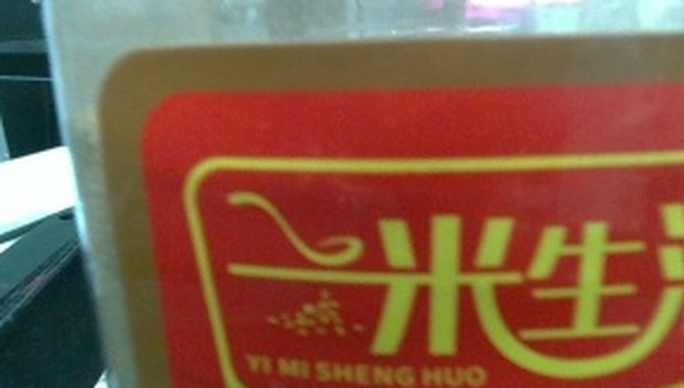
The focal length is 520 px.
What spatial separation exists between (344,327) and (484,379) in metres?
0.010

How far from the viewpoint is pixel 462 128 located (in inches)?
1.22

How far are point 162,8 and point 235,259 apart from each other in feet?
0.056

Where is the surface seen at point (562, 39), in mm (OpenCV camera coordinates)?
(13, -9, 30)

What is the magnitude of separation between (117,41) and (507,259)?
0.096 ft

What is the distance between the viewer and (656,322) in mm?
35

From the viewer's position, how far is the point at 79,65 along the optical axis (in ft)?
0.118

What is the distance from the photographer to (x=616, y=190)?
3.2 centimetres

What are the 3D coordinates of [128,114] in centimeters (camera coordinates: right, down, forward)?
(-1.4, -0.5, 3.4)

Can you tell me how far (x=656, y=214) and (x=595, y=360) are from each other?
0.011 meters

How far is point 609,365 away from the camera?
0.036 meters

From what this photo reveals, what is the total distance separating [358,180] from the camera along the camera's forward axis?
0.106 ft

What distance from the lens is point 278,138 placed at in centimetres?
3.2

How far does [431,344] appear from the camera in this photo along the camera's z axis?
0.035m

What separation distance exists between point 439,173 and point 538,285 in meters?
0.010

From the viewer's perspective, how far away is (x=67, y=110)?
1.49 inches

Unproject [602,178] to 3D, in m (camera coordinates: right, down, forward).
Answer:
(0.016, -0.001, 0.032)
